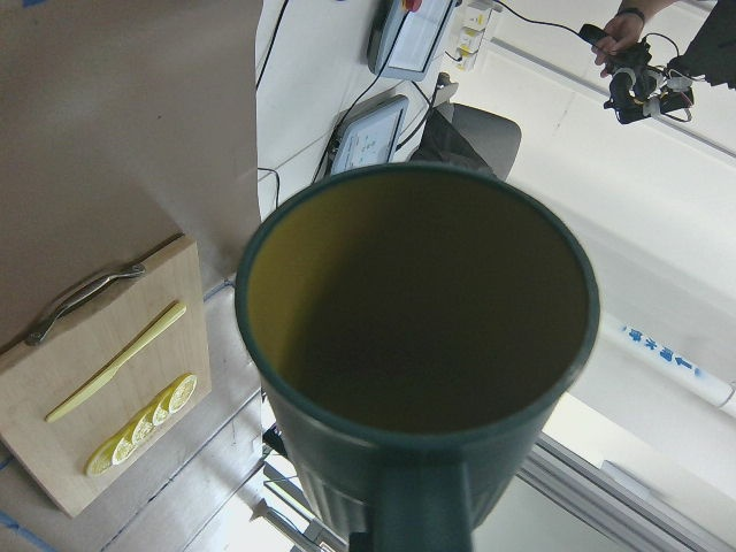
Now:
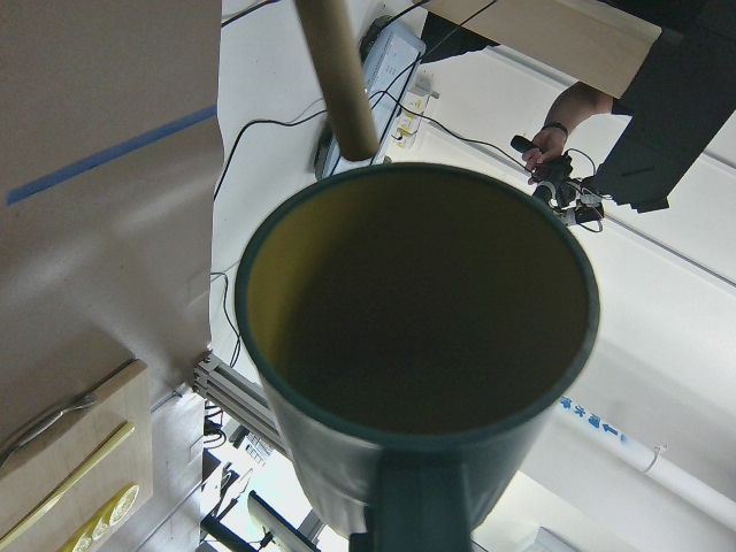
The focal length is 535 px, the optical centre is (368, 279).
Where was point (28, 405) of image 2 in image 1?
[73, 264]
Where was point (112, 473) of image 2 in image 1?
[167, 357]
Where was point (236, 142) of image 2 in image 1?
[281, 10]
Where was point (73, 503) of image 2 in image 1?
[130, 382]
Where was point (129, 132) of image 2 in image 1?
out of view
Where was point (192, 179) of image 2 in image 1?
[229, 20]
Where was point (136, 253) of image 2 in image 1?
[173, 102]
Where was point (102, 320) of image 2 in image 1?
[144, 179]
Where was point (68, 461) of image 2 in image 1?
[120, 334]
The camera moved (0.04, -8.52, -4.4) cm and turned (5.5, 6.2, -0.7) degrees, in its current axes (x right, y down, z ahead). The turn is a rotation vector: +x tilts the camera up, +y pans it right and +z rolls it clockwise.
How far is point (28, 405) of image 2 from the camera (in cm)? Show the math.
Match in image 1: (73, 264)
Lens distortion: small
Without the rotation = (73, 264) rotated by (-5.5, -6.2, 0.7) degrees = (-8, 312)
Parallax in y = 312 − 405 = -93 px
Pixels from centre = 312 − 279 = 33 px
Depth = (focal length × move down − pixels from centre × move ahead) ÷ parallax = (535 × (-8.52) − 33 × (-4.4)) ÷ (-93) = (-4558.2 − (-145.2)) ÷ (-93) = -4413 ÷ (-93) = 47.5 cm
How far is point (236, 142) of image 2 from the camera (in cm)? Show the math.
Match in image 1: (281, 10)
Lens distortion: small
Without the rotation = (281, 10) rotated by (-5.5, -6.2, 0.7) degrees = (228, 65)
Parallax in y = 65 − 142 = -77 px
Pixels from centre = 65 − 279 = -214 px
Depth = (focal length × move down − pixels from centre × move ahead) ÷ parallax = (535 × (-8.52) − (-214) × (-4.4)) ÷ (-77) = (-4558.2 − 941.6) ÷ (-77) = -5499.8 ÷ (-77) = 71.4 cm
